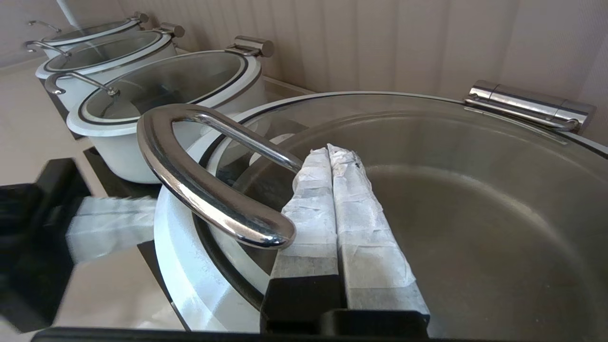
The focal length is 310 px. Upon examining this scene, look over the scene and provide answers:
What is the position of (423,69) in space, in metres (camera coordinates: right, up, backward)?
(0.167, 0.147, -0.433)

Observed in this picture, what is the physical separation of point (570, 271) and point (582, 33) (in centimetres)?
23.2

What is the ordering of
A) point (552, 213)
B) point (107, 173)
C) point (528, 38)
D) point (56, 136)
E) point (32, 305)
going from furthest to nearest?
1. point (56, 136)
2. point (107, 173)
3. point (528, 38)
4. point (552, 213)
5. point (32, 305)

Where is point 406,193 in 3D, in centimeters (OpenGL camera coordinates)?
(10.9, -2.3, -33.0)

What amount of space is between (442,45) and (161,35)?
0.814 meters

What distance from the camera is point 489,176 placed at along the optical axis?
0.302 meters

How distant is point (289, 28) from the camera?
60.7 centimetres

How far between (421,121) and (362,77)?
0.754 feet

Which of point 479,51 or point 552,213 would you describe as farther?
point 479,51

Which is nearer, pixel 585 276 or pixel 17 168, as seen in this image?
pixel 585 276

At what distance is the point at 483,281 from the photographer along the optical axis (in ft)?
0.824

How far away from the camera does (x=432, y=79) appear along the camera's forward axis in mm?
430

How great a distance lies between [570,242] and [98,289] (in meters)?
0.477

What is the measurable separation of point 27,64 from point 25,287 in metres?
1.577

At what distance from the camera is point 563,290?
0.711 feet

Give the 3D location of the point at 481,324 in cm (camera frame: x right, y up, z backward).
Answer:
(13.0, -11.3, -22.4)

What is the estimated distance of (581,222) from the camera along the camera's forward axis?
23.1 cm

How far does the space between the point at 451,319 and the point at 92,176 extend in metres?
0.606

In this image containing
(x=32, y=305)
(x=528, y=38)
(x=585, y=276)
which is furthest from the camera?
(x=528, y=38)

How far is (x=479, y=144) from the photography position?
30.2 cm

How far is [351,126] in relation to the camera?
0.326 m

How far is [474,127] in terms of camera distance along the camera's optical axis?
30.2 cm

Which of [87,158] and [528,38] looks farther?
[87,158]
